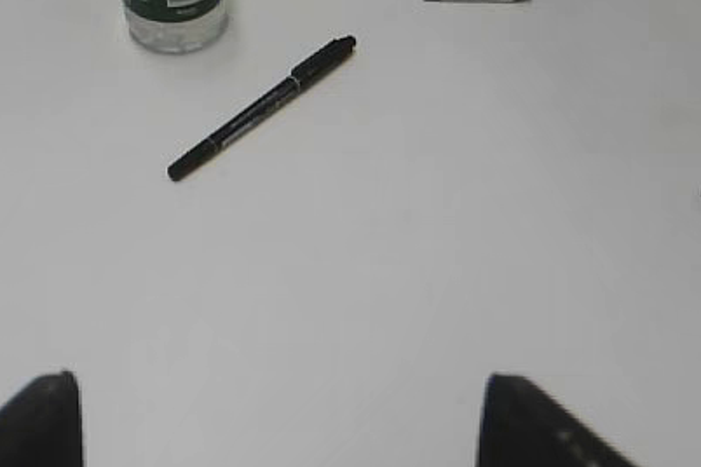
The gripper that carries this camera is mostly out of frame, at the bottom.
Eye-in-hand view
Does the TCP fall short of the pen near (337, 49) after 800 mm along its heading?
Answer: no
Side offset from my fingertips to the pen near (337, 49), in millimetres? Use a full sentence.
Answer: The left/right gap between the gripper fingers and the pen near (337, 49) measures 39 mm right.
